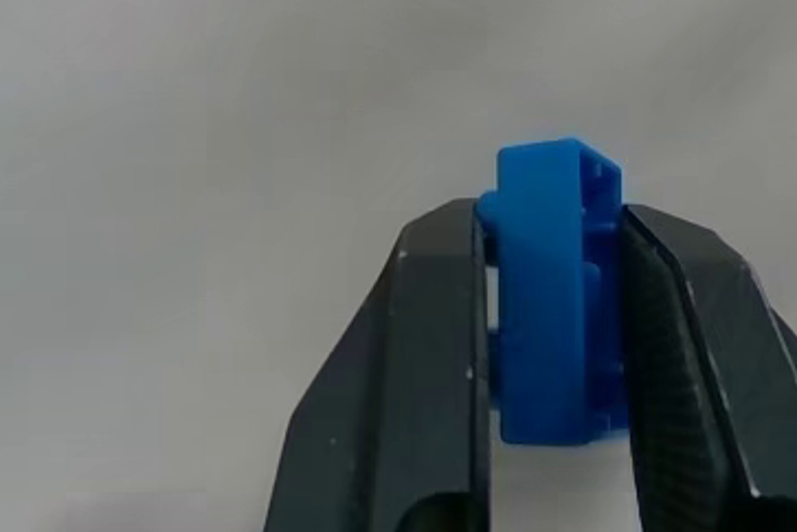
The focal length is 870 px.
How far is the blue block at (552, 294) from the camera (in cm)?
8.9
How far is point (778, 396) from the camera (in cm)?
6.5
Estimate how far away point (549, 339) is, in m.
0.087
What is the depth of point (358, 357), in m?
0.070
